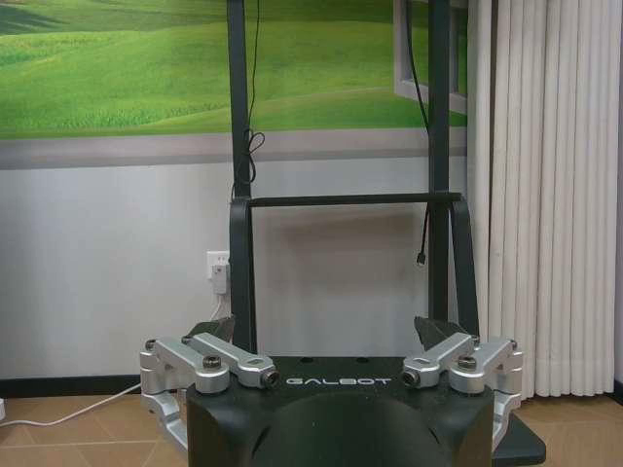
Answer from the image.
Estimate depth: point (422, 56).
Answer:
1079 millimetres
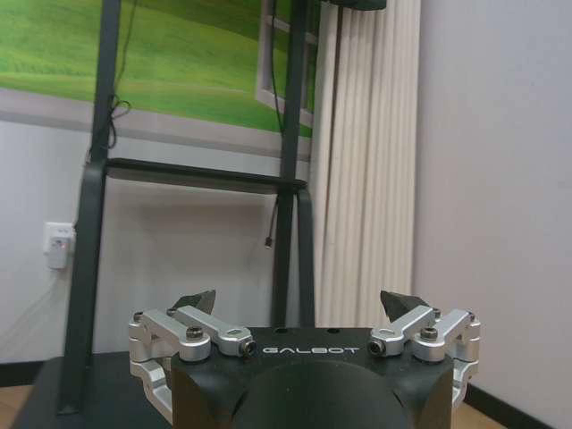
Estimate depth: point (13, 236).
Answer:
907 millimetres
